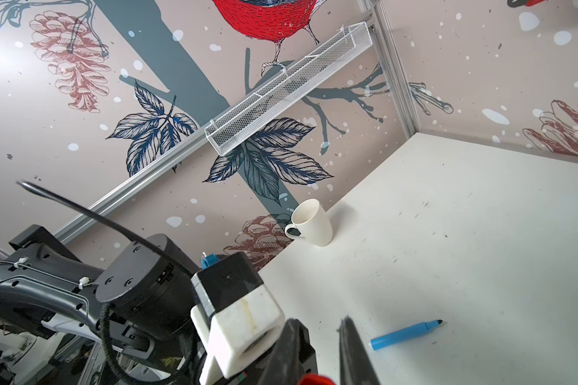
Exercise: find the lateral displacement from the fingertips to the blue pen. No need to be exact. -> 139 mm right.
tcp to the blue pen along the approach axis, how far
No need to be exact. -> 203 mm.
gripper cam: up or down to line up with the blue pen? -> Down.
